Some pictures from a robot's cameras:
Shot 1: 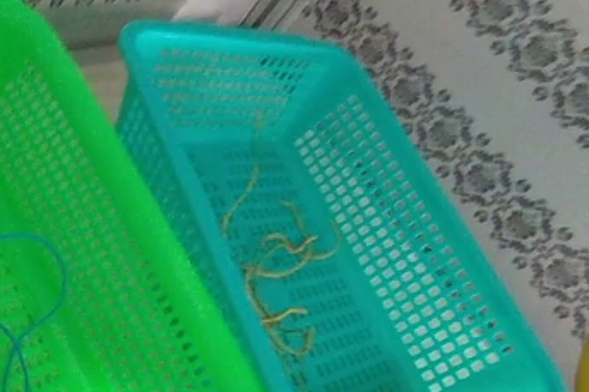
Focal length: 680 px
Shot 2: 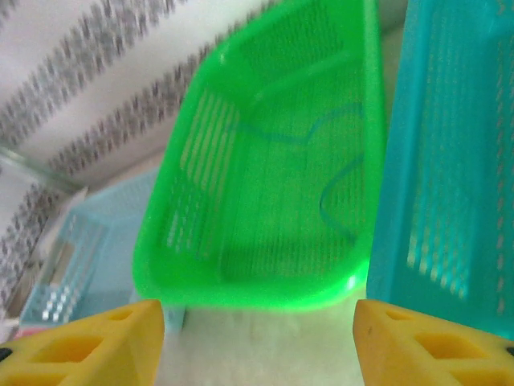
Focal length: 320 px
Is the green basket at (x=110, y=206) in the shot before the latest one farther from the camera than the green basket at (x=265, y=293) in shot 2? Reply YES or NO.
YES.
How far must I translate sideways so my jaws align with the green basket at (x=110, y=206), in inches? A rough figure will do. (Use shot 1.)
left by 3
